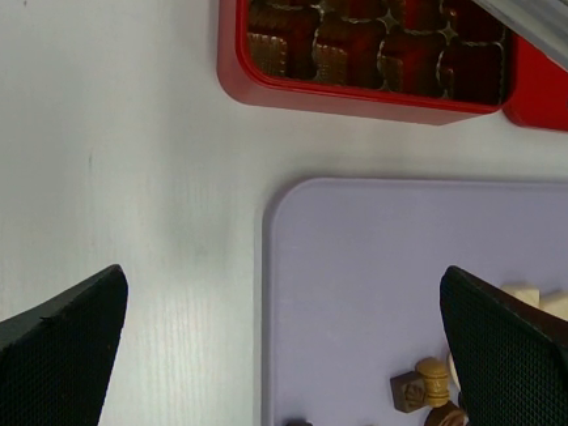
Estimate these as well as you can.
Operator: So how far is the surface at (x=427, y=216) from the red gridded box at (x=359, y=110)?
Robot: 10 cm
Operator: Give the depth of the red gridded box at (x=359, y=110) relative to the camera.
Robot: 33 cm
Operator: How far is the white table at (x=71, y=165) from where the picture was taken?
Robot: 30 cm
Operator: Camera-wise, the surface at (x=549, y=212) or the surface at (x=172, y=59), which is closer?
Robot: the surface at (x=172, y=59)
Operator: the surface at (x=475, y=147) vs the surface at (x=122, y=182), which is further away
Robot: the surface at (x=475, y=147)
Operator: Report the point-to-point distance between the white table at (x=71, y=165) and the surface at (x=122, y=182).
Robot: 3 cm
